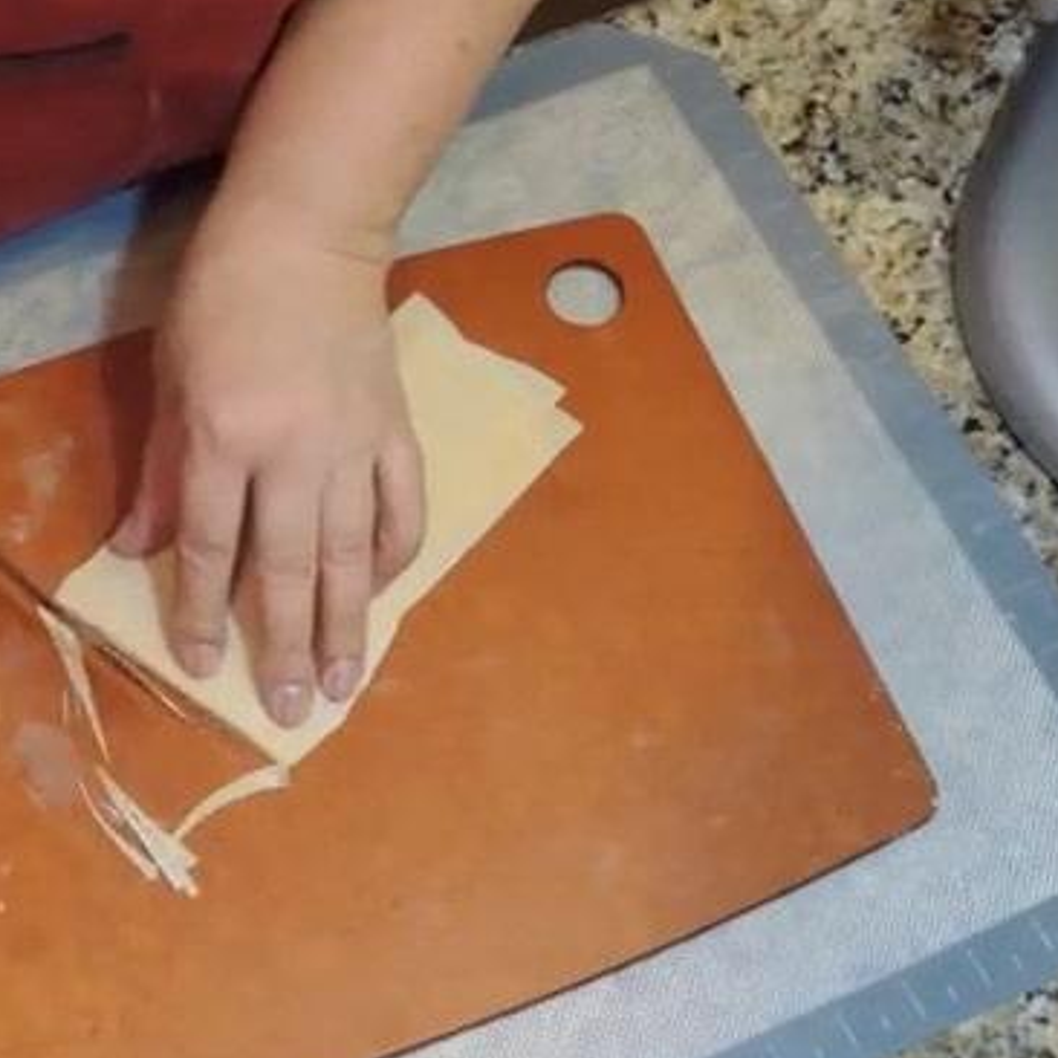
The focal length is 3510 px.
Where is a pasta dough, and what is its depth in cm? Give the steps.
Location: (463, 498)
Endpoints: (163, 677), (544, 377)
Span in the image = √((544 - 163)² + (677 - 377)²) = 485 px
Real span ≈ 16.7 cm
Distance from the camera = focal length × real span / span in the image = 3510 × 16.7 / 485 = 120.9 cm
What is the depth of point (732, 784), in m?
1.174
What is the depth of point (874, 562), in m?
1.216
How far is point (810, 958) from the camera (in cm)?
116.4
